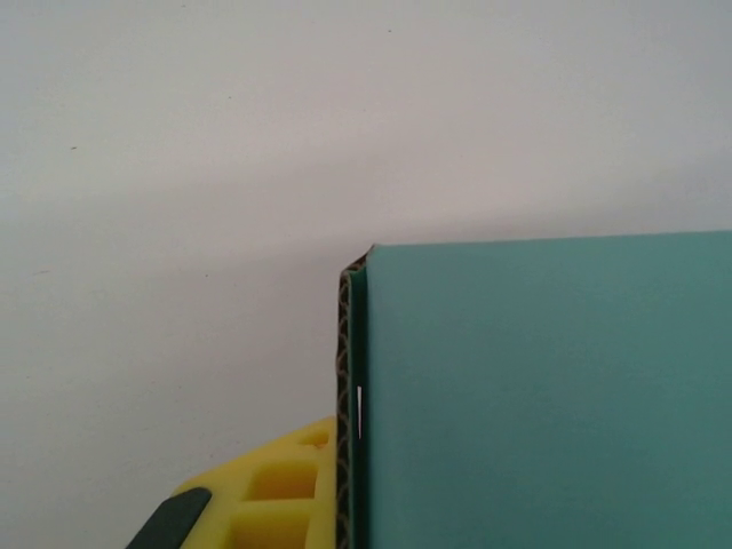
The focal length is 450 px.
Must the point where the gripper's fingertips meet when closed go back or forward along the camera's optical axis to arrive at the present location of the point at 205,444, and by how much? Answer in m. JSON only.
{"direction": "forward", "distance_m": 0.043}

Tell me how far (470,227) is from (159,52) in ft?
0.659

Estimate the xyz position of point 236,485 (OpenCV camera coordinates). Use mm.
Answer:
(-18, 31, 65)

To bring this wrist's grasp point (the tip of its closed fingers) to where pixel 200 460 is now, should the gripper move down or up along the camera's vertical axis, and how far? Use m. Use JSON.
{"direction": "down", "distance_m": 0.021}

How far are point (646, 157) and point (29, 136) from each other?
0.990 ft

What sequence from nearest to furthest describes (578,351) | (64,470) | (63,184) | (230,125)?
(578,351) → (64,470) → (63,184) → (230,125)

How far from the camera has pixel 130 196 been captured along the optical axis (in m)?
0.190

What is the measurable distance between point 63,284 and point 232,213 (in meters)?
0.067

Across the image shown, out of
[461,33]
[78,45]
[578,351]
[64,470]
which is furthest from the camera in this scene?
[461,33]

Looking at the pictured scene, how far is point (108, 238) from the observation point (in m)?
0.177

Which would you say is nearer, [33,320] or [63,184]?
[33,320]

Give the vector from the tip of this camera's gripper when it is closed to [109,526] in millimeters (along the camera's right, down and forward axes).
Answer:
(-72, 35, 29)

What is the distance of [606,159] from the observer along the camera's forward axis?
0.739ft

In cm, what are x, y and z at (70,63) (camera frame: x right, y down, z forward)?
(-15.7, -11.3, 23.9)

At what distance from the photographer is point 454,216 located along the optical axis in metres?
0.196

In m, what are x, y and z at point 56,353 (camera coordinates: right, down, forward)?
(-0.102, 0.027, 0.149)

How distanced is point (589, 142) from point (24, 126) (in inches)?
10.97

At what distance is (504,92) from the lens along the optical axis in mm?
252

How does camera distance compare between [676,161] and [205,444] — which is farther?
[676,161]

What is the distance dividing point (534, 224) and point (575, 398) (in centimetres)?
13.5

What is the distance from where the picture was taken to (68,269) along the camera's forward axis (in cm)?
16.7

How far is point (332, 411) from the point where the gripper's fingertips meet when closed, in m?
0.054

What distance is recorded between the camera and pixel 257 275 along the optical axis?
0.172 metres

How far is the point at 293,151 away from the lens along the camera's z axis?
21.2 centimetres

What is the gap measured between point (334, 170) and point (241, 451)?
0.126 metres

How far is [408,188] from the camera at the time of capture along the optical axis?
0.668 feet

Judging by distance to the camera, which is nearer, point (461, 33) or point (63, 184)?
point (63, 184)
